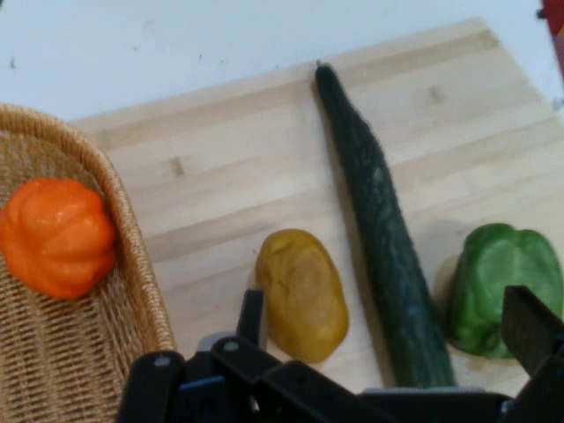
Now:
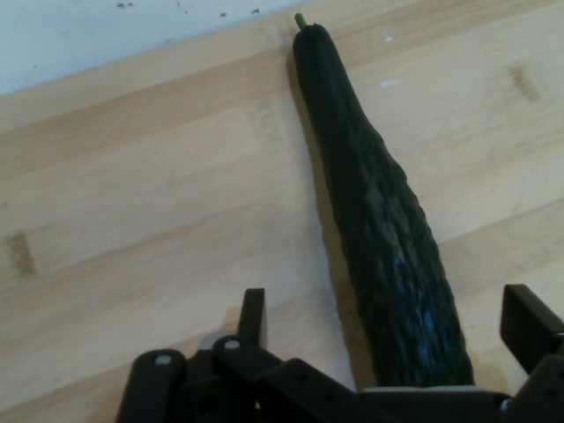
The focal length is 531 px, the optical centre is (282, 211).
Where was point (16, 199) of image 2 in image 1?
[174, 143]
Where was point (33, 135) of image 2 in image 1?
[181, 116]
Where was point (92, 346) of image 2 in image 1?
[213, 206]
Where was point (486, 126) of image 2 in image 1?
[416, 114]
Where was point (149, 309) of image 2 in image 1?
[241, 192]
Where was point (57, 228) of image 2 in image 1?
[195, 156]
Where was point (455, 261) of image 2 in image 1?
[398, 174]
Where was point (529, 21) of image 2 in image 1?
[440, 67]
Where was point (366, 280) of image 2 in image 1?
[349, 167]
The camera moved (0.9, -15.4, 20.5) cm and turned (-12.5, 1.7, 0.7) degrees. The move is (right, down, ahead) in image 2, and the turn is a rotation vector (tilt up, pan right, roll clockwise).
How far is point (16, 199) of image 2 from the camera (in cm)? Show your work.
In image 1: (174, 143)
Lens distortion: small
With the camera's turn undone = (174, 143) rotated by (12.5, -1.7, -0.7) degrees = (149, 20)
Parallax in y = 20 - 199 = -179 px
Pixels from centre = 20 - 211 = -191 px
Depth = (focal length * move down - pixels from centre * move ahead) / parallax = (531 * (-15.4) - (-191) * 20.5) / (-179) = (-8177.4 - (-3915.5)) / (-179) = -4261.9 / (-179) = 23.8 cm
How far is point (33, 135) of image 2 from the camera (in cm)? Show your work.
In image 1: (181, 116)
Lens distortion: small
With the camera's turn undone = (181, 116) rotated by (12.5, -1.7, -0.7) degrees = (155, -10)
Parallax in y = -10 - 135 = -145 px
Pixels from centre = -10 - 211 = -221 px
Depth = (focal length * move down - pixels from centre * move ahead) / parallax = (531 * (-15.4) - (-221) * 20.5) / (-145) = (-8177.4 - (-4530.5)) / (-145) = -3646.9 / (-145) = 25.2 cm
